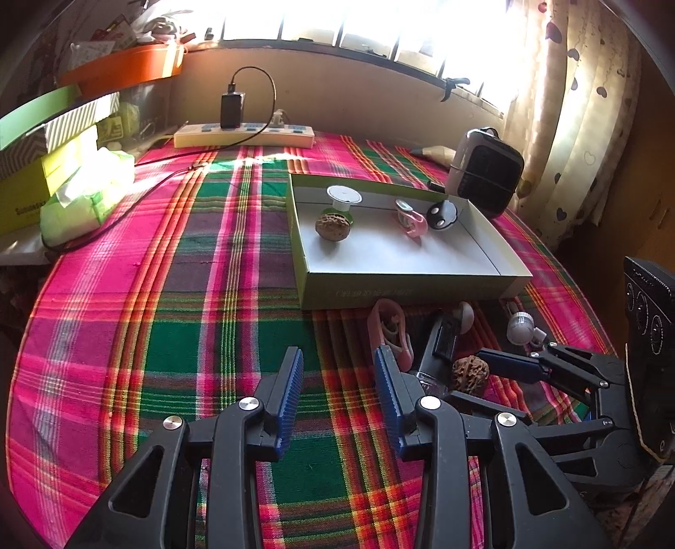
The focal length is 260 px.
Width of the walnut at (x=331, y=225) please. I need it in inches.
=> 1.2 in, roughly.
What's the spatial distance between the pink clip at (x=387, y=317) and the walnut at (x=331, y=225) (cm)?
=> Around 9.2 cm, point to point.
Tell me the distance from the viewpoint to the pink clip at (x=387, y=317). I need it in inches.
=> Around 7.0 in.
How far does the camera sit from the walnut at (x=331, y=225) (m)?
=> It's 0.217 m away.
